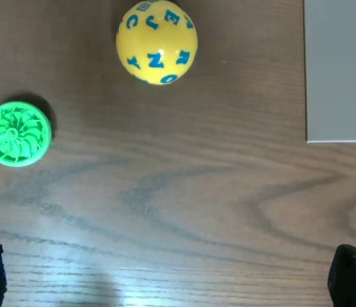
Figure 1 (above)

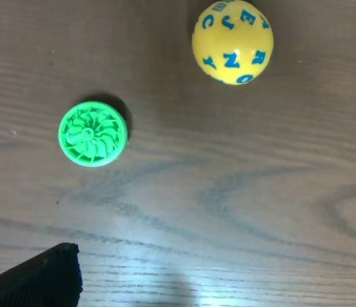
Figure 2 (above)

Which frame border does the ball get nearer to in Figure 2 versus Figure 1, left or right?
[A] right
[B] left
A

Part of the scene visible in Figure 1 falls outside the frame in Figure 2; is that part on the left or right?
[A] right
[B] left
A

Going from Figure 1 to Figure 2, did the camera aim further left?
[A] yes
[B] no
A

